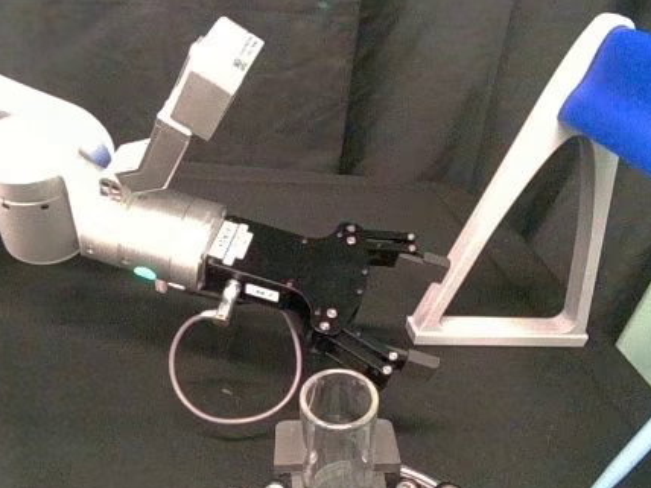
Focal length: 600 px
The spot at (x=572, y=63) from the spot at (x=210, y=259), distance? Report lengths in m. ~0.285 metres
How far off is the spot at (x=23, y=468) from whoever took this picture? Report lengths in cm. ~34.9 centimetres
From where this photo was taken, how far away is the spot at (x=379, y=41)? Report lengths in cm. ~76.7 centimetres
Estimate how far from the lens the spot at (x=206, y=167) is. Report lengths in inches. ~31.3 inches
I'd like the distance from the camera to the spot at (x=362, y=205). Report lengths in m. ~0.767 metres
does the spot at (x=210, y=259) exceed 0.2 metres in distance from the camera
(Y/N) Y
